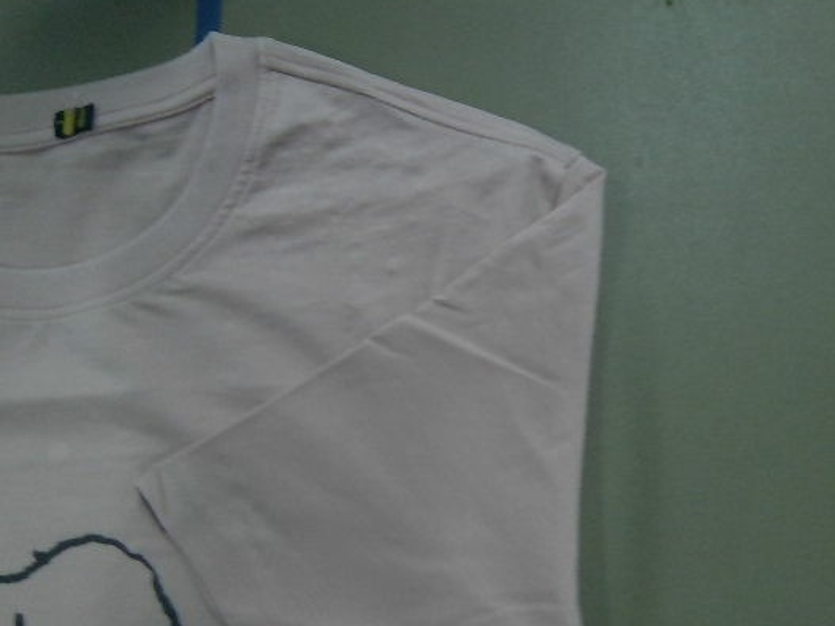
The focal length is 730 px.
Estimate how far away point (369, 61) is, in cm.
29.2
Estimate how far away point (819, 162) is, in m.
0.281
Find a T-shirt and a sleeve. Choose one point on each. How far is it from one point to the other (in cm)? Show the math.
T-shirt: pixel (285, 282), depth ~ 28.0 cm
Sleeve: pixel (374, 528), depth ~ 26.5 cm
Difference across the image ~ 9.7 cm
Depth difference = 28.0 - 26.5 = 1.5 cm
Total distance = sqrt(difference across the image**2 + depth difference**2) = sqrt(9.7**2 + 1.5**2) = 9.8 cm
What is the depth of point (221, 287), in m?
0.280
